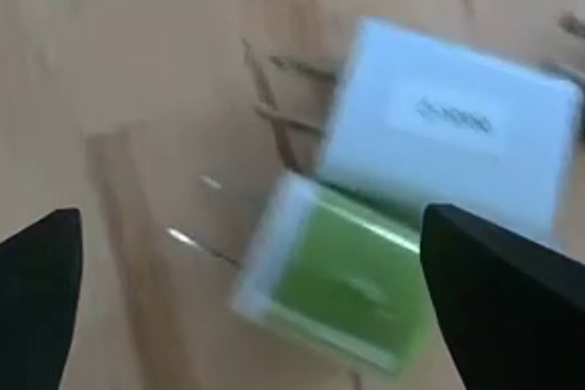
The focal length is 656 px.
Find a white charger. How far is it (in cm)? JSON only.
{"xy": [451, 135], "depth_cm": 12.8}
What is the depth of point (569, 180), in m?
0.15
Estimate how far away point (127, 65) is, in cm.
16.1
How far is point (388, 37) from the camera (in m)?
0.13
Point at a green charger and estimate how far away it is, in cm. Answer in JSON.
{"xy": [342, 274], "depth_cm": 11.8}
